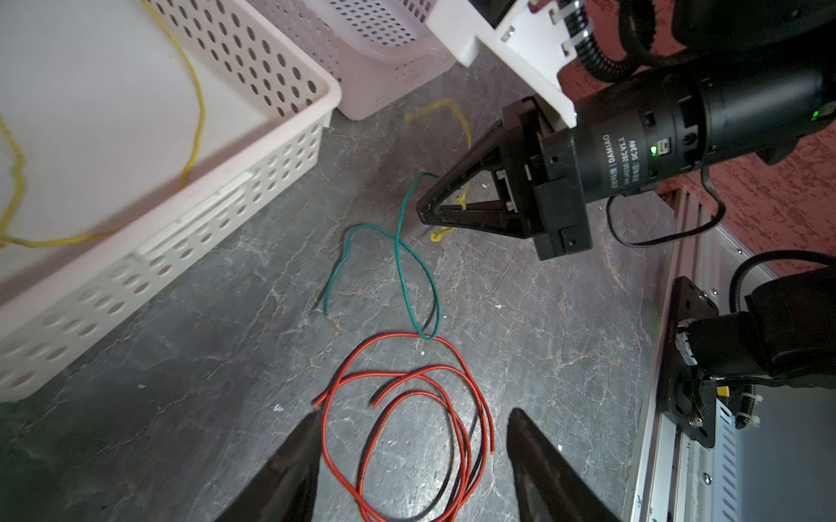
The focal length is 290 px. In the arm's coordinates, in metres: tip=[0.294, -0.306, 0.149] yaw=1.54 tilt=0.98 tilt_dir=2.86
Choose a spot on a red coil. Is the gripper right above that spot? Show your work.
Red coil: pixel (407, 334)
Where the gripper would land: (349, 420)
Gap right in the image ≈ 0.041 m
Gap up in the image ≈ 0.059 m
Image right, in the arm's axes = (cos(yaw), sin(yaw)) = (cos(1.54), sin(1.54)) = (0.031, 1.000)
Image up, in the arm's axes = (-sin(yaw), cos(yaw)) = (-1.000, 0.031)
Move = gap right × image right + gap up × image up = 0.041 × (0.031, 1.000) + 0.059 × (-1.000, 0.031) = (-0.058, 0.043) m
New position = tip + move = (0.294, -0.306) + (-0.058, 0.043) = (0.236, -0.263) m
Length of the move = √((-0.058)² + 0.043²) = 0.072 m
Lined up (within 0.02 m)? 0.072 ≥ 0.02, so no
